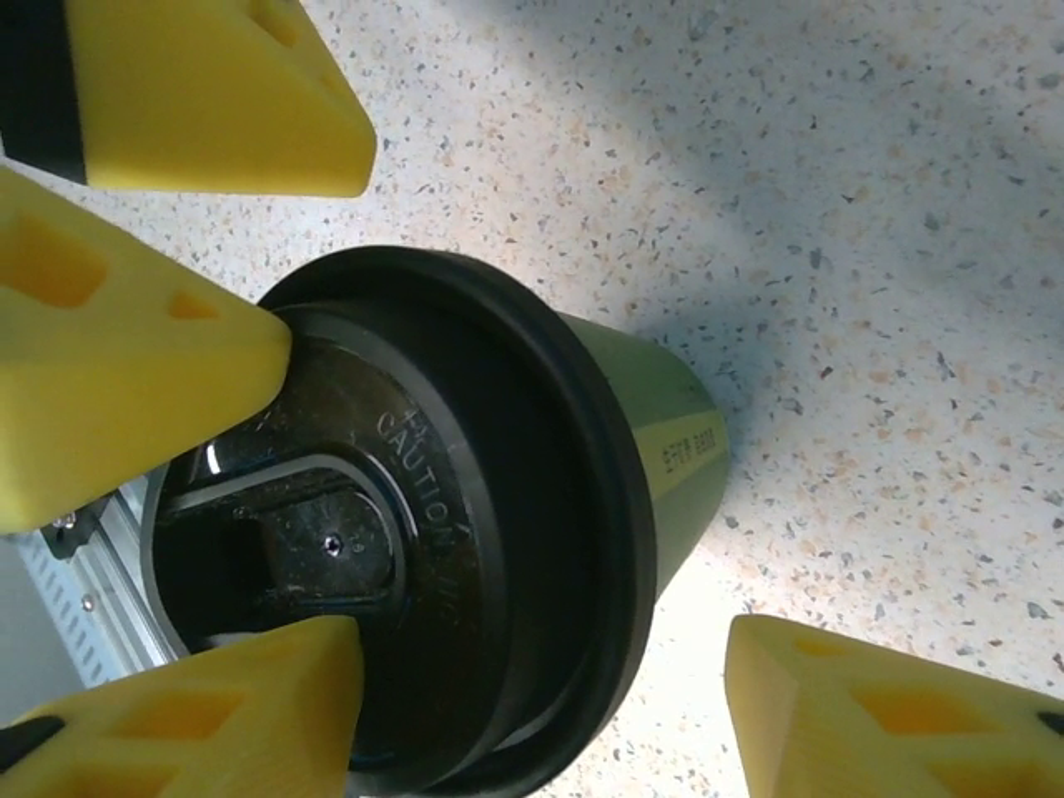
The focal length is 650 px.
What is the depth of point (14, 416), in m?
0.06
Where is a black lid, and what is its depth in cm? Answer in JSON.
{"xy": [438, 486], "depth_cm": 8.0}
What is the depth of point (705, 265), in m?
0.18
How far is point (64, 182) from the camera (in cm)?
35.2
